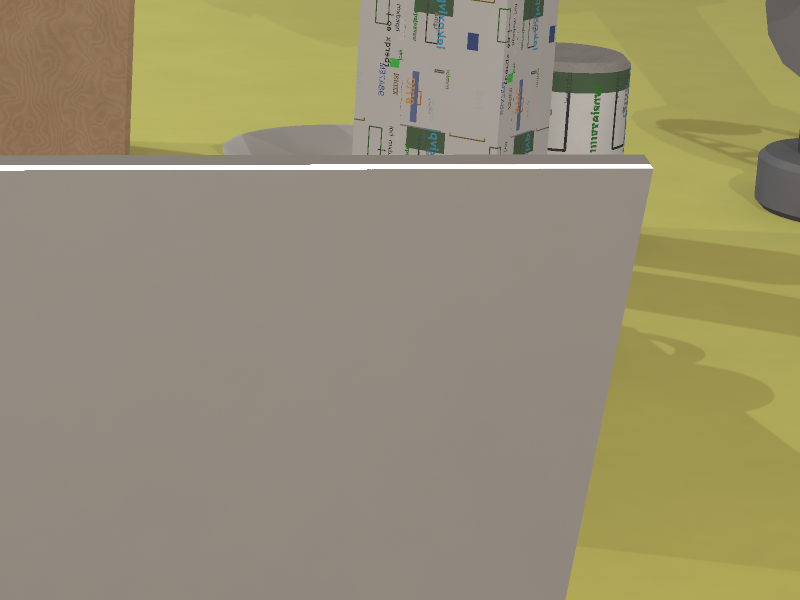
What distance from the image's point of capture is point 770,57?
7.284ft

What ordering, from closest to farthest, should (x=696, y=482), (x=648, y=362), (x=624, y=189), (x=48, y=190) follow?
(x=48, y=190), (x=624, y=189), (x=696, y=482), (x=648, y=362)

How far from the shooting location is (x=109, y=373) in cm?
79.6

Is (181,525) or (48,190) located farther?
(181,525)

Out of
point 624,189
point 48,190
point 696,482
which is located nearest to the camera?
point 48,190

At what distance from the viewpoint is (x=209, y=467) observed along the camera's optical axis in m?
0.823

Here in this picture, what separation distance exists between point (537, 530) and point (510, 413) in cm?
4.9

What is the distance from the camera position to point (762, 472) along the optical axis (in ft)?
3.857

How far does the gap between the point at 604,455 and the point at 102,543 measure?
0.401m

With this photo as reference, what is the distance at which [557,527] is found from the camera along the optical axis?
0.871 m

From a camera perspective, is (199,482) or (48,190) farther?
(199,482)

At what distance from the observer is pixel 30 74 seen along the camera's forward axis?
115.7 cm

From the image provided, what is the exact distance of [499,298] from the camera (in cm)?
81.7

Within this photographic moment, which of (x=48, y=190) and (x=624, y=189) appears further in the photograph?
(x=624, y=189)

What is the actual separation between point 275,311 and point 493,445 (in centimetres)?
9.2

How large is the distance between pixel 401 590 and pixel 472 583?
0.024 m

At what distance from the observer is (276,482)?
833 mm

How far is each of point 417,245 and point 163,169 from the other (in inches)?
3.29

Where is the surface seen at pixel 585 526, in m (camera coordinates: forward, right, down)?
(1.095, 0.076, 0.093)

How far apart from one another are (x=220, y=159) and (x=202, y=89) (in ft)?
3.858

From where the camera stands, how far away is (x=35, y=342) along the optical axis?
0.784m

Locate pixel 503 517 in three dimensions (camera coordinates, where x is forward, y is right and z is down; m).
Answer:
(0.863, 0.033, 0.070)

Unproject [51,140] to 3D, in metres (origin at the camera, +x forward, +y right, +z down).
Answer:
(1.168, -0.152, -0.070)
